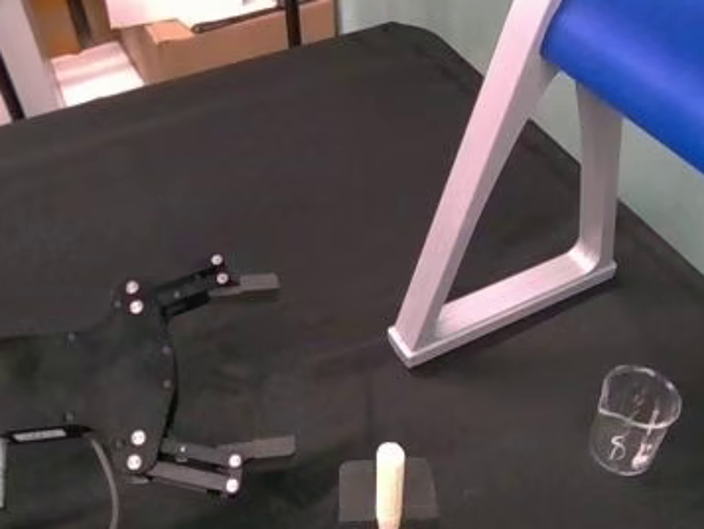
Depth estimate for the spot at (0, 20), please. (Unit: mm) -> 1097 mm.
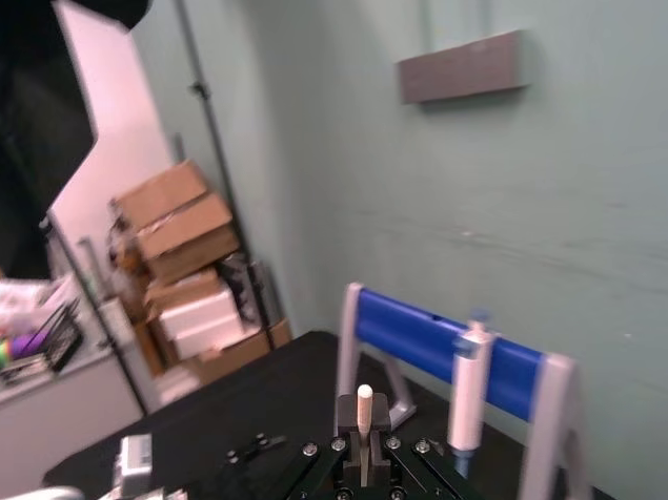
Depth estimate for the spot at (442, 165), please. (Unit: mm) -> 890 mm.
